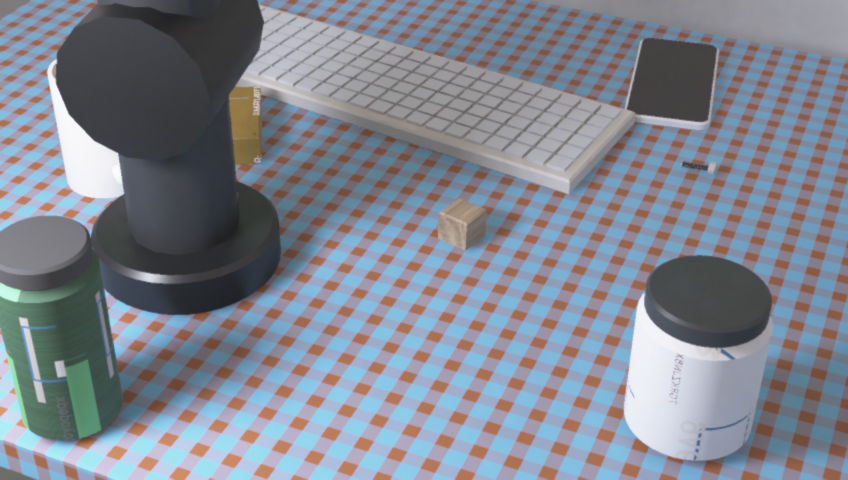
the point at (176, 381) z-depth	84.0 cm.
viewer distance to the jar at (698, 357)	73.2 cm.
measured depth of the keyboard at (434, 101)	110.9 cm.
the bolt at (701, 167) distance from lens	104.6 cm.
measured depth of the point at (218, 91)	81.0 cm.
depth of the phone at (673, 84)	115.5 cm.
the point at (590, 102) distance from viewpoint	111.0 cm.
